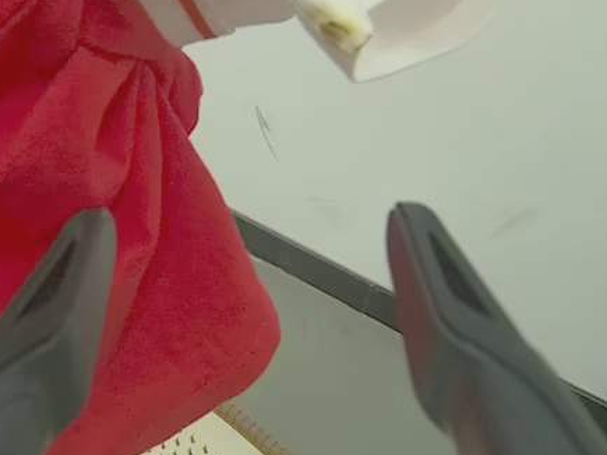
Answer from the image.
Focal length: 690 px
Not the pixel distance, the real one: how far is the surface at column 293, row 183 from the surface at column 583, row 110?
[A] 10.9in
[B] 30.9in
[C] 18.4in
A
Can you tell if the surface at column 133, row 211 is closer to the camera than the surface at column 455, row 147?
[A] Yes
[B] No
A
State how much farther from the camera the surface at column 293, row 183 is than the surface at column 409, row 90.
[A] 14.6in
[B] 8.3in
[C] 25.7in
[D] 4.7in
D
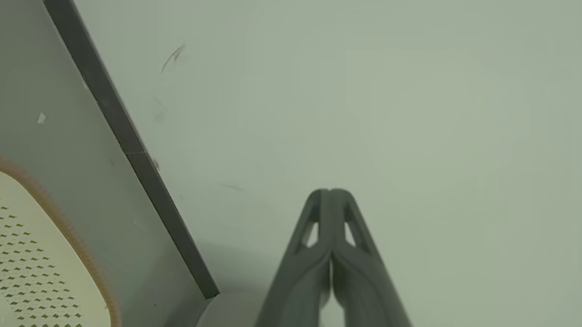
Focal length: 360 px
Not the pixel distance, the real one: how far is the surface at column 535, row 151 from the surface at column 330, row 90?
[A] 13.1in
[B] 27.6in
A
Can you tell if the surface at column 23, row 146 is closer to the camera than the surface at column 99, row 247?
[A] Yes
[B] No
A
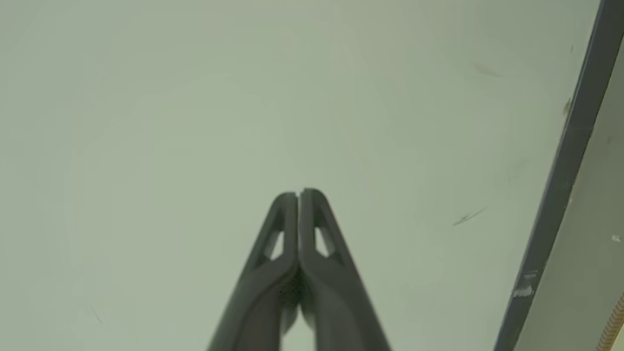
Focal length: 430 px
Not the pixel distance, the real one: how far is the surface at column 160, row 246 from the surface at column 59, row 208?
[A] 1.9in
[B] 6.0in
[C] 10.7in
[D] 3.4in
B
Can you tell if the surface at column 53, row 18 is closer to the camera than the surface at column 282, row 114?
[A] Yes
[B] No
A
